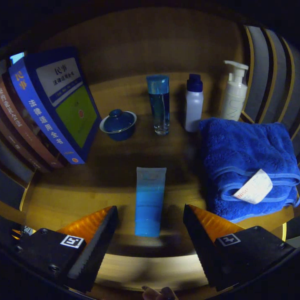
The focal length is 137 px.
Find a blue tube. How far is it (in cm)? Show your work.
Pixel: (149, 199)
Edges: (135, 200), (163, 203)
Apparent size = √((163 − 135)² + (203 − 200)²) = 28 px
Physical size ≈ 3.7 cm
Distance from the camera = focal length × physical size / apparent size = 137 × 3.7 / 28 = 18.1 cm
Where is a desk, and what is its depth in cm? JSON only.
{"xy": [69, 199], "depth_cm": 19.4}
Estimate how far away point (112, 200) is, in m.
0.191
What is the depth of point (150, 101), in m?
0.211
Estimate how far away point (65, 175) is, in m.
0.231
